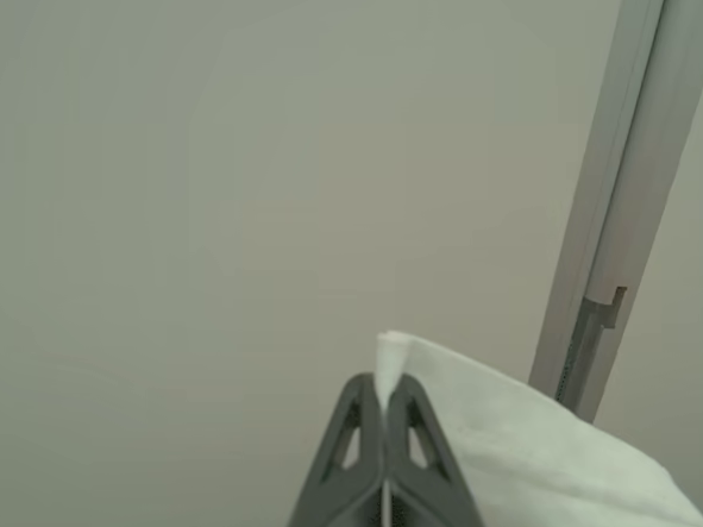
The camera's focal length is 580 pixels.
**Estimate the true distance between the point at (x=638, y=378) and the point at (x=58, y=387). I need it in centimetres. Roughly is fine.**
about 43 centimetres

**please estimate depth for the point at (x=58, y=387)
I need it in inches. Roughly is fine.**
about 15 inches

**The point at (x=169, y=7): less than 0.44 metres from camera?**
yes

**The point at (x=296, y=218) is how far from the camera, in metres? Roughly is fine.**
about 0.37 metres

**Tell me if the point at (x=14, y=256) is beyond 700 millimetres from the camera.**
no

